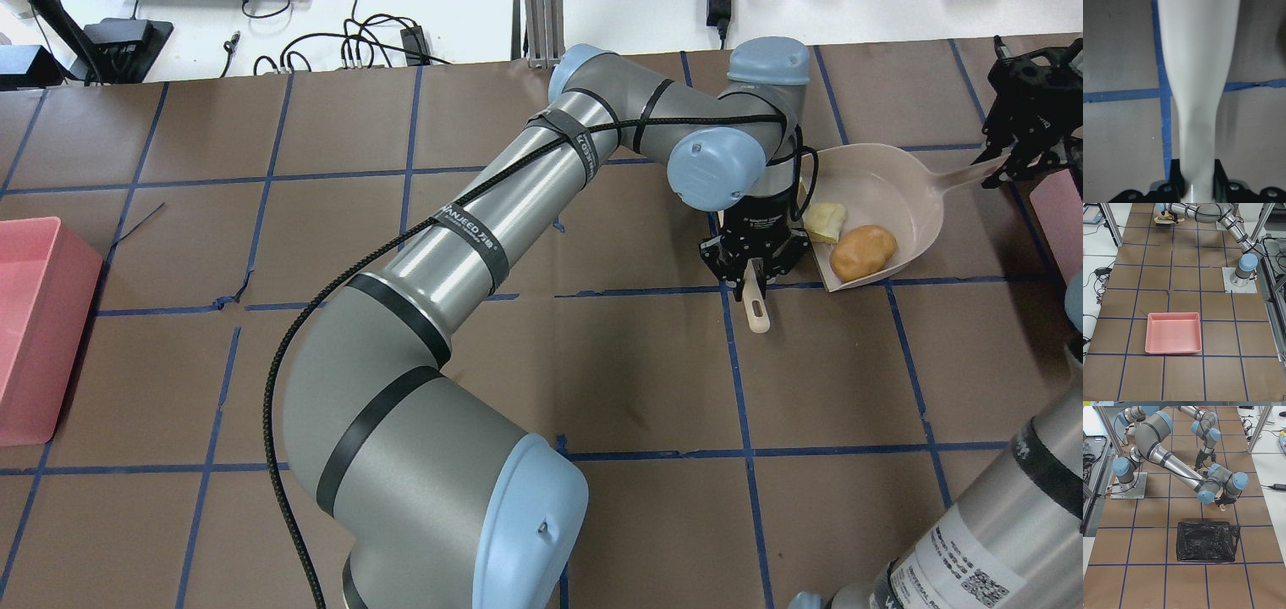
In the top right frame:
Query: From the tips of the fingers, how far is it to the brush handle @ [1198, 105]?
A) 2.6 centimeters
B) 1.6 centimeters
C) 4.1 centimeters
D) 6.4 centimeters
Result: D) 6.4 centimeters
